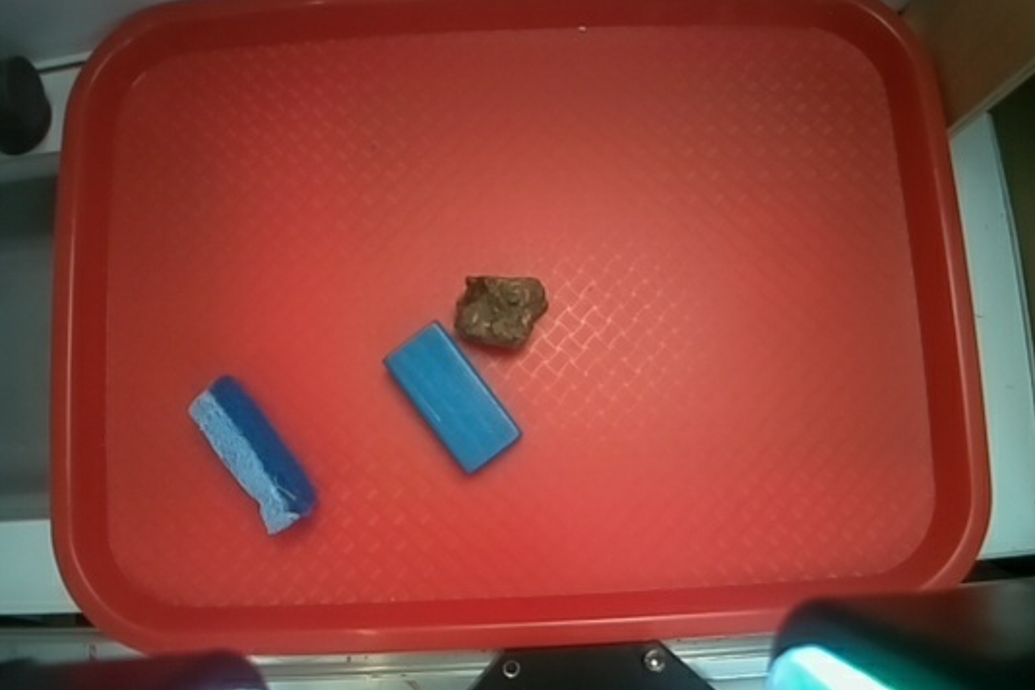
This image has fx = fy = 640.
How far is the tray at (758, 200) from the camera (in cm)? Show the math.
Real span ≈ 40.3 cm
Edges: (53, 335), (968, 288)
Apparent span = √((968 - 53)² + (335 - 288)²) = 916 px
Depth = focal length × real span / apparent span = 640 × 40.3 / 916 = 28.2 cm
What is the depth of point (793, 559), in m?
0.27
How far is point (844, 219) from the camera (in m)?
0.28
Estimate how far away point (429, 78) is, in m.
0.29
